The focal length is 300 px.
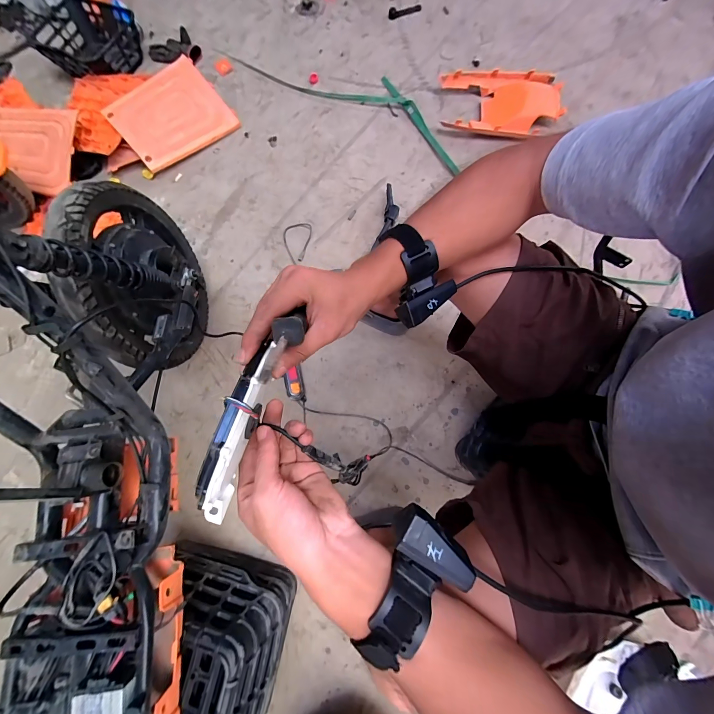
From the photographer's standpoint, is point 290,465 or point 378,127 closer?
point 290,465

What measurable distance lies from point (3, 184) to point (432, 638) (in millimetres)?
1320

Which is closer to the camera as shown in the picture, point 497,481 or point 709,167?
point 709,167

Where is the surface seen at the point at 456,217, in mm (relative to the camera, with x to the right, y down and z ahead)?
(100, -140, 304)

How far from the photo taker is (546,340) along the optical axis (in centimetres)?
38.9

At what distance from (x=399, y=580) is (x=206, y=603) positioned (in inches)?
19.21

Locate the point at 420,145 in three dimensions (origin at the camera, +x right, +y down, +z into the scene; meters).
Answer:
(0.206, -0.682, 0.975)

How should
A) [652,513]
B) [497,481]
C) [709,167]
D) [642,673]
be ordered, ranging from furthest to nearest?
[642,673] > [497,481] > [652,513] > [709,167]

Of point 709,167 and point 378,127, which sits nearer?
point 709,167

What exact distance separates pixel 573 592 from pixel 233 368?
2.450 feet

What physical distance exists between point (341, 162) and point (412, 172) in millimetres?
231

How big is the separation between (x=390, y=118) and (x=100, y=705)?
1473mm

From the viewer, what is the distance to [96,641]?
16.14 inches

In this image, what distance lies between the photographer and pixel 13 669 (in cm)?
43.2

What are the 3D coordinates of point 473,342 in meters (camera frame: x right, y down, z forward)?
(0.179, -0.022, 0.464)

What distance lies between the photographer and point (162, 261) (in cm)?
62.9

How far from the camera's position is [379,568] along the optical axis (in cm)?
23.4

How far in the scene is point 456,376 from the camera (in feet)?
2.508

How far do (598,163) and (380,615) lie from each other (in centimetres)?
38.4

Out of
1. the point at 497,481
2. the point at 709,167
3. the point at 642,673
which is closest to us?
the point at 709,167

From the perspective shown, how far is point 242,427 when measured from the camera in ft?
0.745

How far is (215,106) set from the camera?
0.997m

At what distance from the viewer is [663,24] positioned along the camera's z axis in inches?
41.73
